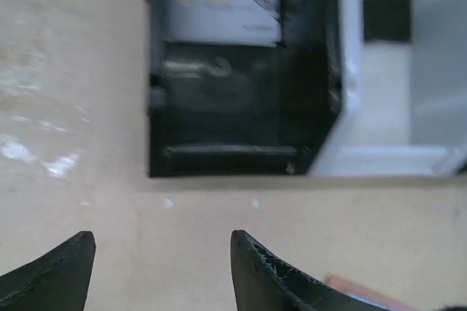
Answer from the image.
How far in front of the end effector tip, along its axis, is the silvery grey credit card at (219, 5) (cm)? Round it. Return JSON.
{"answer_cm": 20}

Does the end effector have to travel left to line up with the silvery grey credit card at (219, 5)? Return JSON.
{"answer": false}

